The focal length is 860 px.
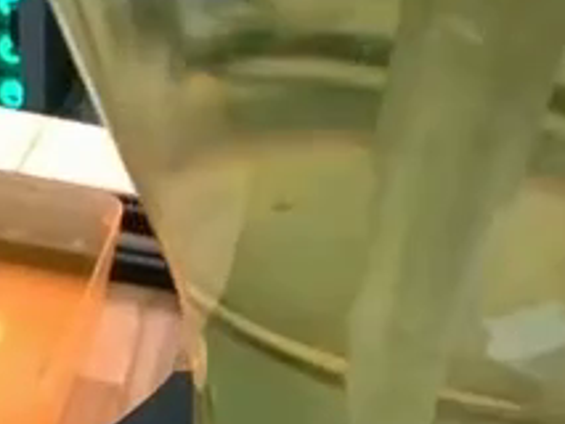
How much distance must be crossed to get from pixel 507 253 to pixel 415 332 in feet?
0.034

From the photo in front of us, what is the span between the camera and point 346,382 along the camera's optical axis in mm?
75

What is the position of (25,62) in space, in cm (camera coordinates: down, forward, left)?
(-30.1, 179.0, 51.9)

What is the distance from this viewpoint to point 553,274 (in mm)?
69

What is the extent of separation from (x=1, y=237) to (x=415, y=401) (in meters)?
0.535

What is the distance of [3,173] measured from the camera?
558 millimetres

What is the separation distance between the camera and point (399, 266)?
7.1 cm

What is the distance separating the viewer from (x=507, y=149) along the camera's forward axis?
0.066 metres

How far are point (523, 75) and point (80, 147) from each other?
2.145ft

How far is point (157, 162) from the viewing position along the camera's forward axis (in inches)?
2.88

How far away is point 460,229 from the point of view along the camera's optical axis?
2.72 inches

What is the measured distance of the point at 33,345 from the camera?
0.511 metres

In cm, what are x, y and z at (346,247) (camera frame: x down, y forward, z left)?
(0.3, 7.3, -0.5)

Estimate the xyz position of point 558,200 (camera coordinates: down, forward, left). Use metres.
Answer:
(-0.001, 0.067, -0.022)

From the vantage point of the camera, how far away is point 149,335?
54.1cm
